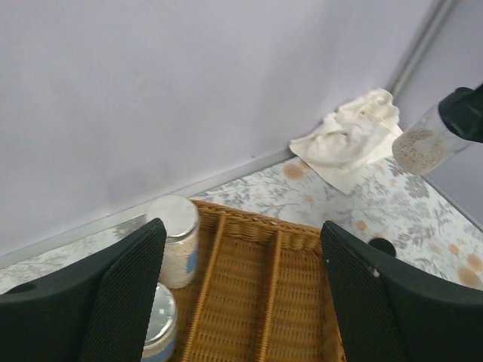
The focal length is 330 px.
Query: Quick check: width of the cloth at (352, 137)?
Result: I'd estimate 5.5 inches.
Query: Is the cloth at (352, 137) or is the jar at (172, 208) the farther one from the camera?
Result: Farther: the cloth
Query: Along the viewing direction, how far away is the wicker tray at (267, 313)?
Result: Depth: 16.0 inches.
